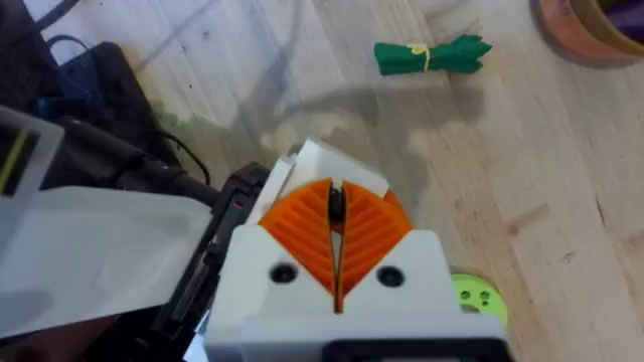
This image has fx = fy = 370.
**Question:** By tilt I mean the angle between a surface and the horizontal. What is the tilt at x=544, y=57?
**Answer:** 0 degrees

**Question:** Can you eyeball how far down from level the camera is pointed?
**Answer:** 76 degrees

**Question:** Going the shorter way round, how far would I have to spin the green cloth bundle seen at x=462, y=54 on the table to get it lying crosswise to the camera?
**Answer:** 1 degree

